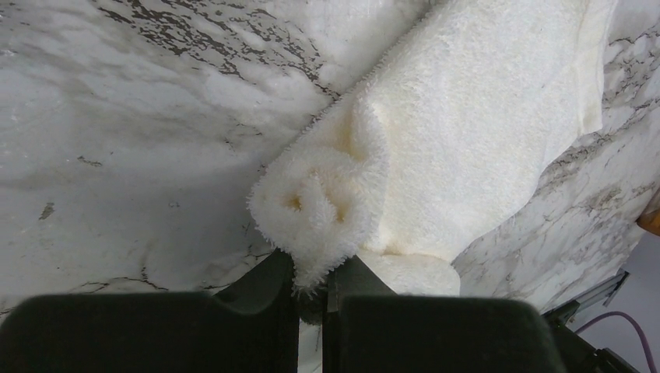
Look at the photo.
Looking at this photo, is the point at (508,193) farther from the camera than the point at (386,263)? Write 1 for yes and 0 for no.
1
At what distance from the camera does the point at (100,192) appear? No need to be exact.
10 centimetres
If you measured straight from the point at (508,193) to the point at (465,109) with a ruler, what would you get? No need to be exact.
7 centimetres
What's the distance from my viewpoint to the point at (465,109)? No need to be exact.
15 centimetres
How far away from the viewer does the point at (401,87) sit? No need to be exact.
13 centimetres
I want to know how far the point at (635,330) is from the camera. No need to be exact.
68 centimetres
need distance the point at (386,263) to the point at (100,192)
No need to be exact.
12 centimetres
